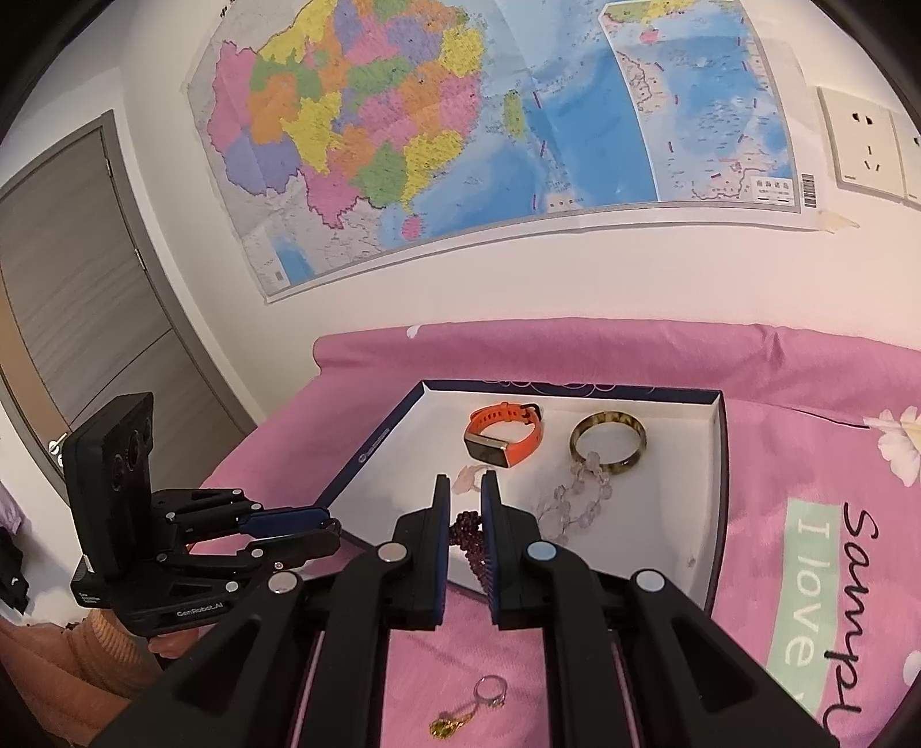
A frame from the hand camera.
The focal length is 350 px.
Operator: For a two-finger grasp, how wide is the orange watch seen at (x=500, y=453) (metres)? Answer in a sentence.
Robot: The estimated width of the orange watch seen at (x=500, y=453) is 0.065 m.
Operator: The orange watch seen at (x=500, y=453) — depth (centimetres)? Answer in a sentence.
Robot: The camera is separated from the orange watch seen at (x=500, y=453) by 27.2 cm.
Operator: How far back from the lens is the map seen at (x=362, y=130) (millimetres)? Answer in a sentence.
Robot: From the lens, the map seen at (x=362, y=130) is about 319 mm away.
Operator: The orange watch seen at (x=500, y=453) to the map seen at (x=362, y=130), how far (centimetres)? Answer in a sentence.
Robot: The real-world distance between the orange watch seen at (x=500, y=453) and the map seen at (x=362, y=130) is approximately 39.4 cm.
